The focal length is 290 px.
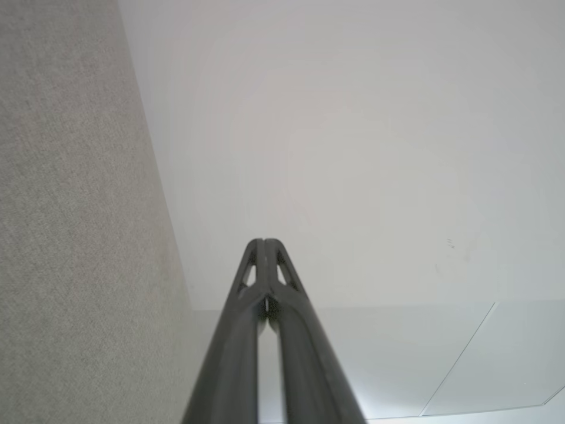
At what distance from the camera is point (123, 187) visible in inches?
11.03

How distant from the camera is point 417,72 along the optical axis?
49.5 cm

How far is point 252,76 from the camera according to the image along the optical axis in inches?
19.56

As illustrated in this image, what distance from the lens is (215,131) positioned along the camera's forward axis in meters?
0.55

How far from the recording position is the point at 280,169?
603mm

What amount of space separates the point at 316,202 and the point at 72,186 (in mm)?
507

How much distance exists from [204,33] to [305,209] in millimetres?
398

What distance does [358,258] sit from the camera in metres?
0.75

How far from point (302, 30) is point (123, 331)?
0.49 metres

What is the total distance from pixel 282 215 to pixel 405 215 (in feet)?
0.92

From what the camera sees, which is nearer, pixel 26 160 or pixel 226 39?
pixel 26 160

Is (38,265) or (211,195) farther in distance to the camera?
(211,195)

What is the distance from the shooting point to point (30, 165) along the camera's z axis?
6.51 inches

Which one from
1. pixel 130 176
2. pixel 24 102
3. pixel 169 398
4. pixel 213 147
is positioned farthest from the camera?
pixel 213 147

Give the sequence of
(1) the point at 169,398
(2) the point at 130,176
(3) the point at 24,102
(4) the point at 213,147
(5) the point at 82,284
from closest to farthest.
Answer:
(3) the point at 24,102
(5) the point at 82,284
(2) the point at 130,176
(1) the point at 169,398
(4) the point at 213,147

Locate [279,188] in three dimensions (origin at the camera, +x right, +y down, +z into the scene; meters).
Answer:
(-0.007, -0.052, 0.629)

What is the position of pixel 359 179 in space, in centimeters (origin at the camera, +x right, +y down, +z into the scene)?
(16.2, -7.0, 61.6)

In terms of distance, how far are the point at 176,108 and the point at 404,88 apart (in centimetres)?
41.3

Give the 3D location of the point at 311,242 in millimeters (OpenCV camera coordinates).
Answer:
(69, 73, 722)

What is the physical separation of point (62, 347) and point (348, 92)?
52.5cm

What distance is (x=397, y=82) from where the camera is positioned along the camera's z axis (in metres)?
0.50

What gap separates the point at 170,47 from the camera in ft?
1.51
